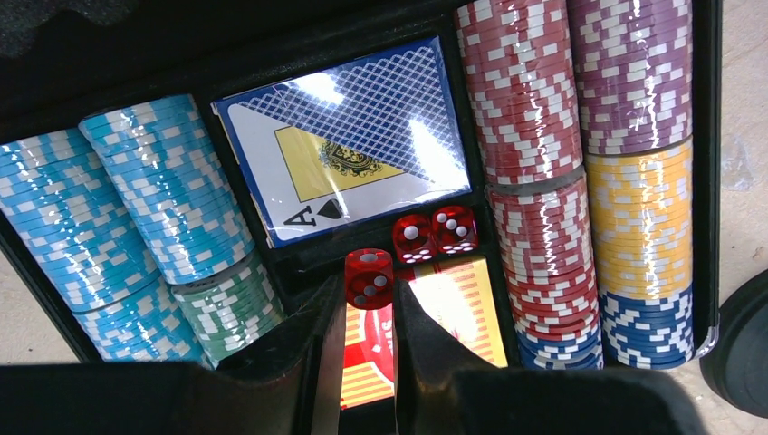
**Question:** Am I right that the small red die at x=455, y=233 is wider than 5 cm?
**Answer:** No

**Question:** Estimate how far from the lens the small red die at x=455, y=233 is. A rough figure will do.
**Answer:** About 17 cm

